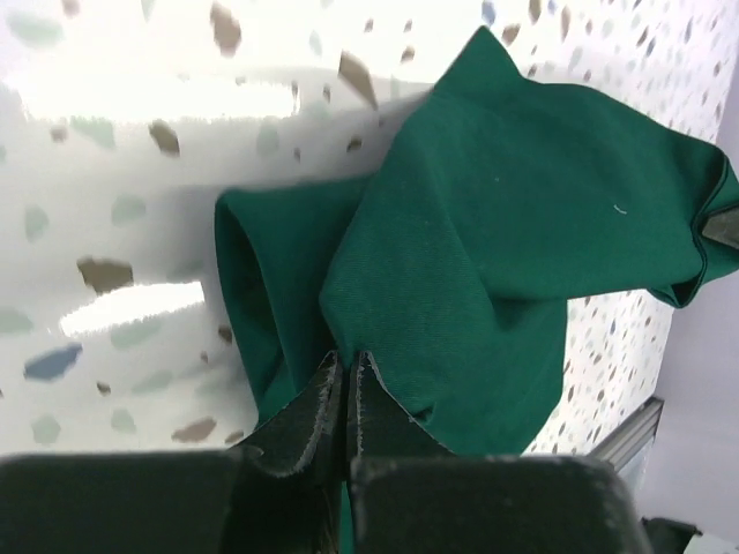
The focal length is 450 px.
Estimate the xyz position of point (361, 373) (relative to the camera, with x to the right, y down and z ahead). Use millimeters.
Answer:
(-4, 24, 119)

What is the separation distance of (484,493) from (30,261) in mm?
184

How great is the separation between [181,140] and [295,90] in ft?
0.187

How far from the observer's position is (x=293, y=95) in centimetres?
20.6

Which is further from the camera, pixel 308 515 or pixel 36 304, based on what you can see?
pixel 36 304

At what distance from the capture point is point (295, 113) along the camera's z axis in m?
0.208

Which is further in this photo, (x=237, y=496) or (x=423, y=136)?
(x=423, y=136)

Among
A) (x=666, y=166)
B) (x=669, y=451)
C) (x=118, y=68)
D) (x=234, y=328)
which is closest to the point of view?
(x=118, y=68)

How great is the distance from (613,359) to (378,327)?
1.716ft

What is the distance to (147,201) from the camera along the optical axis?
7.01 inches

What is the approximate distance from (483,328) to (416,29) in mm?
166

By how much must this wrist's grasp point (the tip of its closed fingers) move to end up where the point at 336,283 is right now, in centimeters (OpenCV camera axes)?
(-0.6, -2.3, 1.5)

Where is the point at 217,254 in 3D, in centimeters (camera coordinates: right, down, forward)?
(-7.0, -1.1, 19.7)

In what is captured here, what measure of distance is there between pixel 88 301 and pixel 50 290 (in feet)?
0.043

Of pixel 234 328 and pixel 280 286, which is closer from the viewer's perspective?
pixel 280 286

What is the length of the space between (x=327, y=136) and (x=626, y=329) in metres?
0.516

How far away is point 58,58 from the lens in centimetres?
14.9

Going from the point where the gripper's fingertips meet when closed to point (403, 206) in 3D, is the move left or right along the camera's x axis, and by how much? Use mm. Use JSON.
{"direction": "right", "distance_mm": 19}

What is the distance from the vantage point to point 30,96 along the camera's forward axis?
5.80 inches

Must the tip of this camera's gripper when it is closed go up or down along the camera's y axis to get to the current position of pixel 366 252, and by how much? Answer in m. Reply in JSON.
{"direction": "up", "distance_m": 0.035}

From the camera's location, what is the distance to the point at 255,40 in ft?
0.619

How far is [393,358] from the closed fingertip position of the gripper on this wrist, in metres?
0.021

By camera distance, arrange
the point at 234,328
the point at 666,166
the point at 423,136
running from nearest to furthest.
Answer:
the point at 234,328, the point at 423,136, the point at 666,166

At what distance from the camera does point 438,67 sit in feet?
0.843

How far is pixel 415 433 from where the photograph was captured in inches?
3.22

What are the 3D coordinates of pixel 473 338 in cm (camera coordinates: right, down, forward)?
(3.9, 2.3, 18.0)

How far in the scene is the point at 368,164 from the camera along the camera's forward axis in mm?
244
